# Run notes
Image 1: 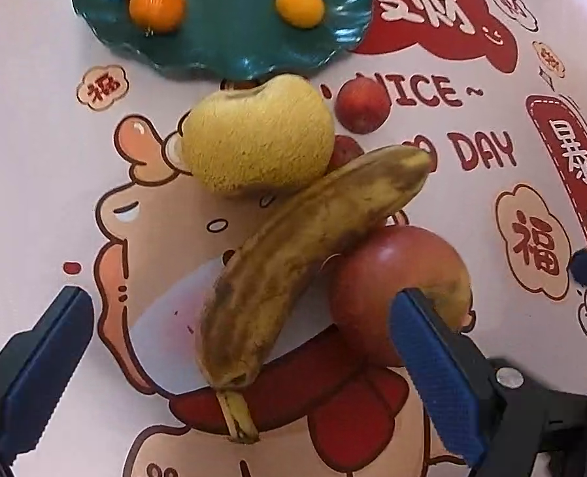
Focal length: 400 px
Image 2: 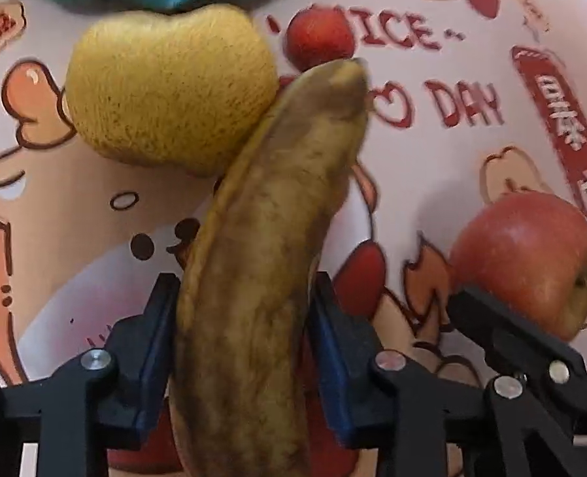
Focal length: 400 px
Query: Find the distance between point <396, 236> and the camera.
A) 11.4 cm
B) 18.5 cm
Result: B
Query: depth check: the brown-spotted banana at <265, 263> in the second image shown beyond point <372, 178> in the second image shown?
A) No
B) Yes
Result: A
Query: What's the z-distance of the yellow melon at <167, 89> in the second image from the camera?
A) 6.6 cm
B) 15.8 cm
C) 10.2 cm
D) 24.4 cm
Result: C
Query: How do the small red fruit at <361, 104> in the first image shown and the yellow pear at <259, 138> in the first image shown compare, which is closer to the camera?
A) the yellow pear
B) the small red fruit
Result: A
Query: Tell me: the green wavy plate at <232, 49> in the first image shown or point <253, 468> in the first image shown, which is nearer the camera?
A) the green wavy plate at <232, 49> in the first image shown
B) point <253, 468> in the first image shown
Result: B
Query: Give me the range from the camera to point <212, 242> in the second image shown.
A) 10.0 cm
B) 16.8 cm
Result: A
